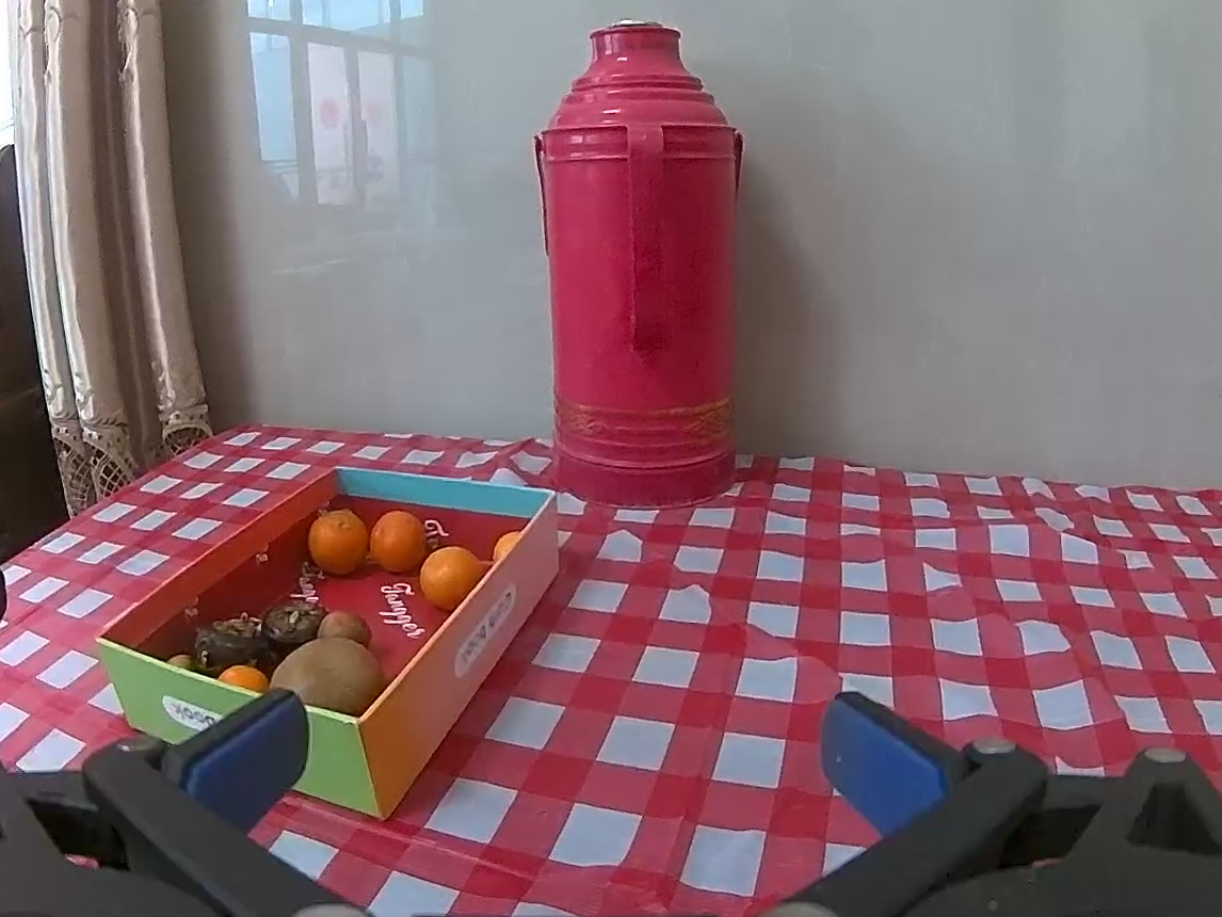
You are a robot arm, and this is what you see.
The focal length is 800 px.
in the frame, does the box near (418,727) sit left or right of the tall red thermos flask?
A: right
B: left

B

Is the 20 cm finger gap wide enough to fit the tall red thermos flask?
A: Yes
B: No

A

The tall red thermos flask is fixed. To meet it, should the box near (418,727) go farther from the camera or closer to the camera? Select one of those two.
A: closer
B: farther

B

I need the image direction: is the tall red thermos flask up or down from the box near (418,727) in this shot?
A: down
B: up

B

